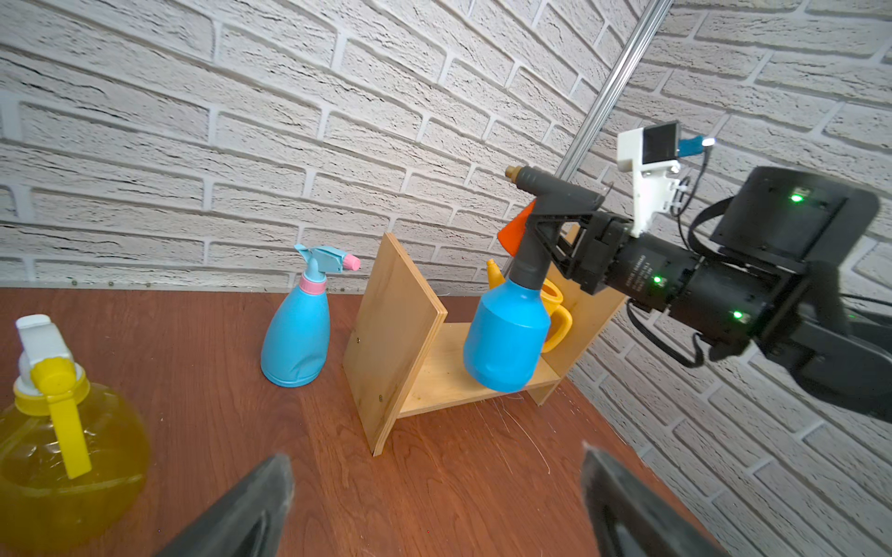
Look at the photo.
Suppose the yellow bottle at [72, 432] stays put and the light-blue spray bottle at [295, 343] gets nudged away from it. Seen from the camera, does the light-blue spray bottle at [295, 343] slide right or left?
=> Right.
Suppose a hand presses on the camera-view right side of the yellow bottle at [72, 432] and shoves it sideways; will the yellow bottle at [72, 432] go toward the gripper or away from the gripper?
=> Away from the gripper.
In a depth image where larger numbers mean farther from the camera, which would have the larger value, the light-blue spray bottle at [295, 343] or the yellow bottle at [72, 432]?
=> The light-blue spray bottle.
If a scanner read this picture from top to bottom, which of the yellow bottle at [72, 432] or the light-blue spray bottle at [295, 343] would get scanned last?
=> The yellow bottle.
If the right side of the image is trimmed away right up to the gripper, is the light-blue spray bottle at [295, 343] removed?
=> No.
